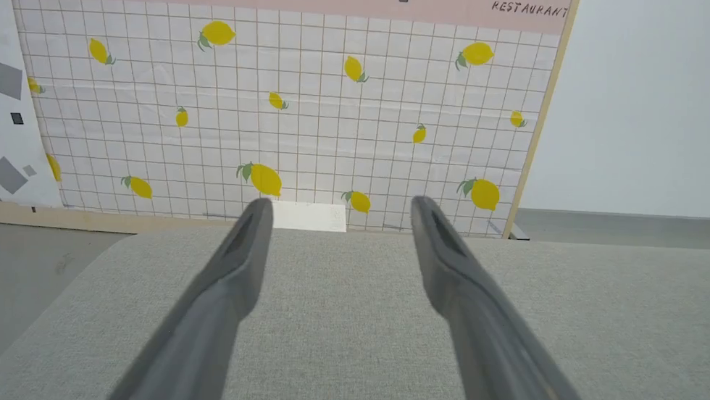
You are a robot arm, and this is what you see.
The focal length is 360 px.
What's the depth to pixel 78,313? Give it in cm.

29.0 cm

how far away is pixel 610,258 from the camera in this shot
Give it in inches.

17.4 in

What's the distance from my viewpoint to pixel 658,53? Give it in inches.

37.8 in

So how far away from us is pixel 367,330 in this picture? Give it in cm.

29.2 cm

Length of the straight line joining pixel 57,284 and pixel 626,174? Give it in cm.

155.9 cm

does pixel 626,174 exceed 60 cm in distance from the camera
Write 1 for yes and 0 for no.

1

